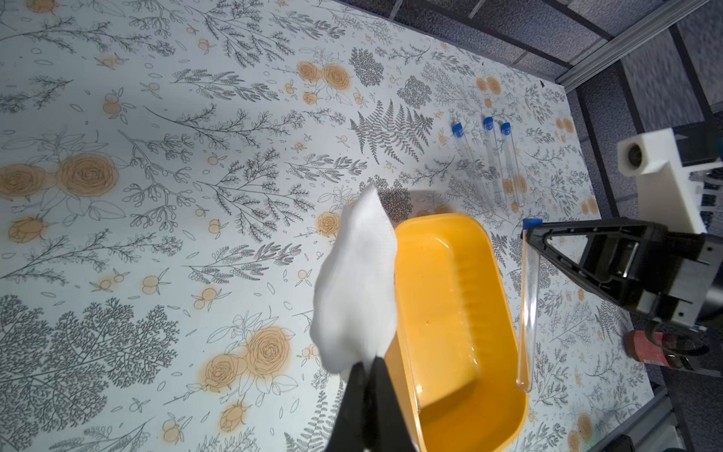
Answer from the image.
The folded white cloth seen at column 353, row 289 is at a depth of 9.6 centimetres.
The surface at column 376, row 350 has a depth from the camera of 9.0 centimetres.
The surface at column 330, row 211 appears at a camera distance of 31.7 centimetres.
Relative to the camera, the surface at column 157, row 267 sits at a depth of 23.3 centimetres.
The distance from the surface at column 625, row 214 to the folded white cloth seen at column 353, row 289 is 82.4 centimetres.
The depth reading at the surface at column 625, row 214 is 61.6 centimetres.
